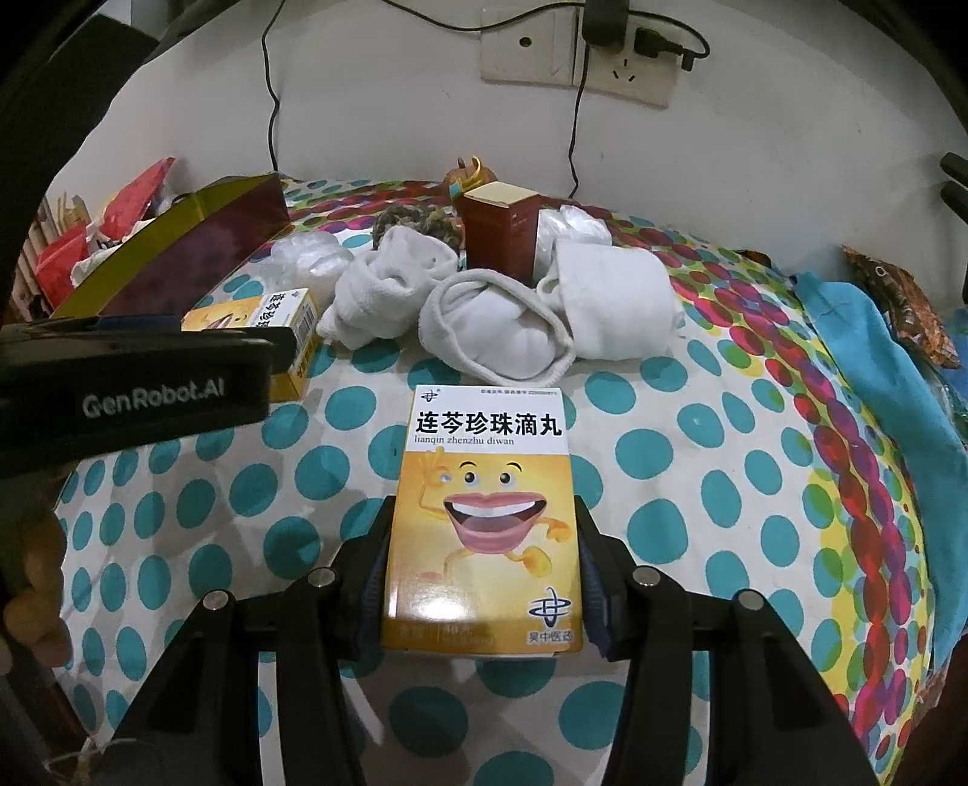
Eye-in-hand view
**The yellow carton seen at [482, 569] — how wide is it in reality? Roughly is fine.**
0.05 m

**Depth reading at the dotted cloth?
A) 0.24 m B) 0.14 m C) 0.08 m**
B)

